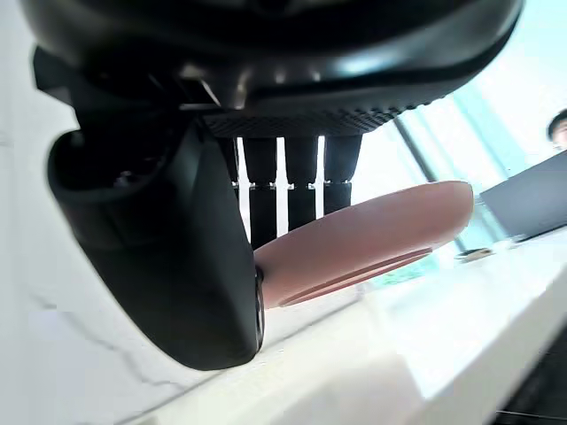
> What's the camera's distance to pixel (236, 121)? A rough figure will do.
Around 66 mm
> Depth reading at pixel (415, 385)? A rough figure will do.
Around 226 mm
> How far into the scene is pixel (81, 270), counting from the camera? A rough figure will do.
Around 587 mm
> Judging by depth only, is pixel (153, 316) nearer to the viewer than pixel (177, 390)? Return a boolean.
True
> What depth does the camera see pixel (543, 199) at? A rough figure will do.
Around 868 mm
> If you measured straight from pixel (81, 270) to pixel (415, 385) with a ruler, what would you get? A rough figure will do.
Around 668 mm
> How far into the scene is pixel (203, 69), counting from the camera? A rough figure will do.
Around 47 mm
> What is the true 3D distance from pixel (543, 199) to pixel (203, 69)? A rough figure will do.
Around 1192 mm
